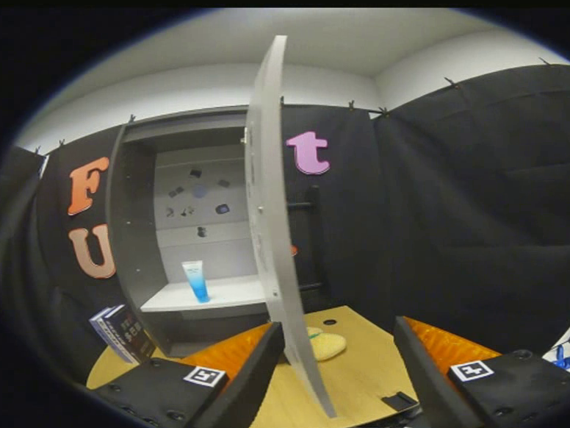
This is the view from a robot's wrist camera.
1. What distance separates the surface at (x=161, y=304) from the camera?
563mm.
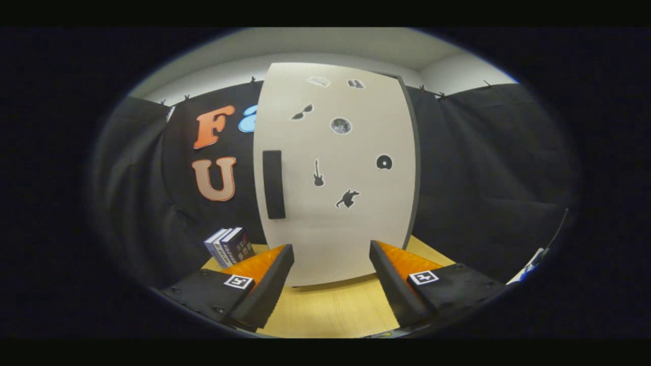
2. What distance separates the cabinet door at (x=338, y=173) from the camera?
315mm.
